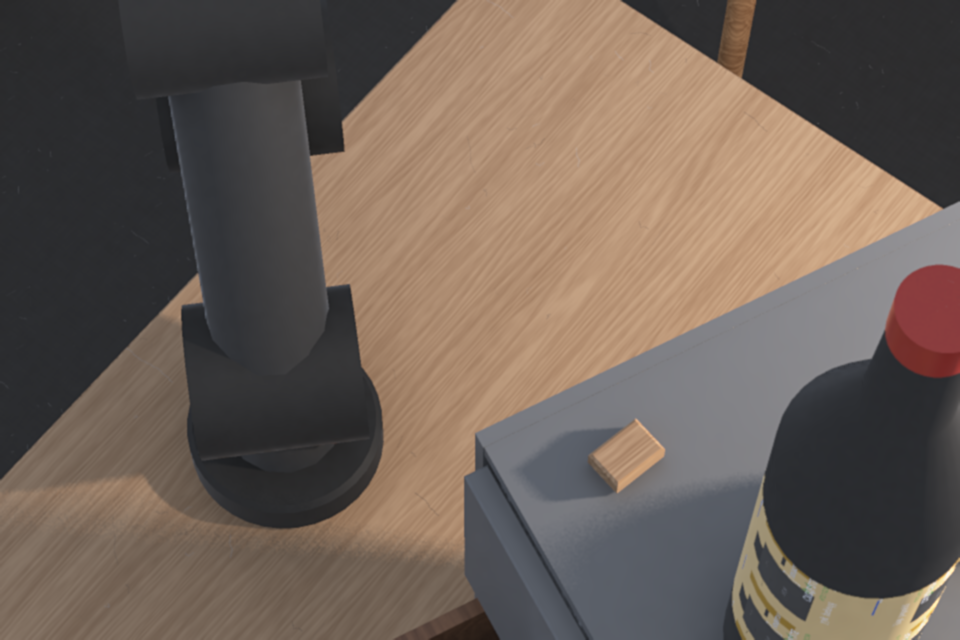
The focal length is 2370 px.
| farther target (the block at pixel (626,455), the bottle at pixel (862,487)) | the block |
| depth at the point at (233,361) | 4.8 ft |
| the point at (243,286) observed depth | 4.7 ft |
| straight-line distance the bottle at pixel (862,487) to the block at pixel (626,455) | 0.8 ft |
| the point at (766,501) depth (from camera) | 2.8 ft |
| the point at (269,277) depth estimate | 4.6 ft |
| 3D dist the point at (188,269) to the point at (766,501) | 5.7 ft |
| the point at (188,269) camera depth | 8.2 ft |
